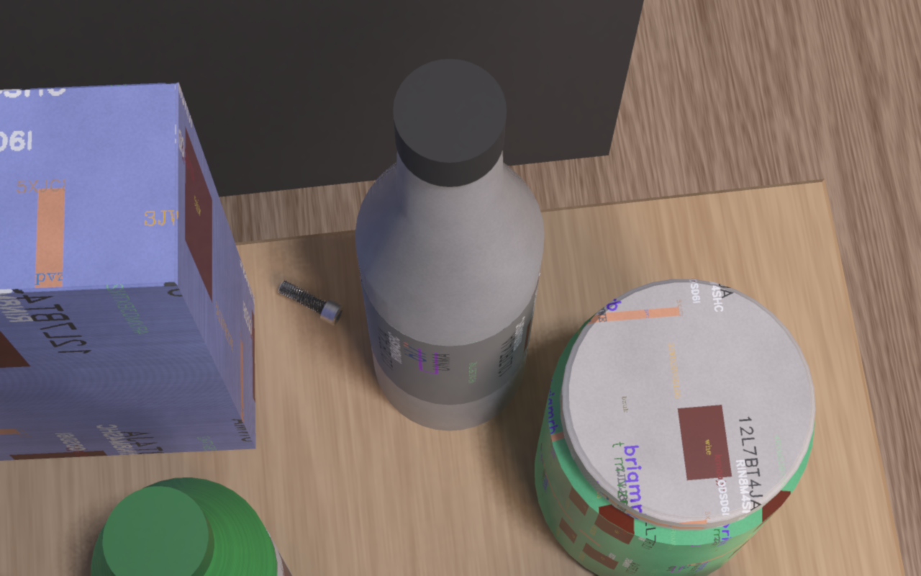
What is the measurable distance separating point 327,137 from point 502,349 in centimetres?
73.7

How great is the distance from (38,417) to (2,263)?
0.451ft

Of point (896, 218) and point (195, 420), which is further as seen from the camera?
point (896, 218)

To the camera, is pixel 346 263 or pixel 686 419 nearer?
pixel 686 419

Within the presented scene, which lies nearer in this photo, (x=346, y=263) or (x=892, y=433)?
(x=346, y=263)

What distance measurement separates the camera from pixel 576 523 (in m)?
0.578

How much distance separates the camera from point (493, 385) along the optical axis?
604 millimetres

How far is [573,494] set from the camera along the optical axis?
1.803 ft

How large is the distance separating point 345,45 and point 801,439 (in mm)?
675

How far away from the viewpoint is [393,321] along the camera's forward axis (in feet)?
1.762

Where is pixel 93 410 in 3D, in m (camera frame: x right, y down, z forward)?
(-0.127, 0.042, 0.580)

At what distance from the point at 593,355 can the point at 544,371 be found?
123mm

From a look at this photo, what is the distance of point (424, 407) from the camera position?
62.3 cm

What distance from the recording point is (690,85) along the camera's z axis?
140.1 cm

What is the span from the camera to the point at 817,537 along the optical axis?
2.091 feet

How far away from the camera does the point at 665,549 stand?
545 mm

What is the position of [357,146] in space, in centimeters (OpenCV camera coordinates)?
(-8.0, -11.0, 130.3)
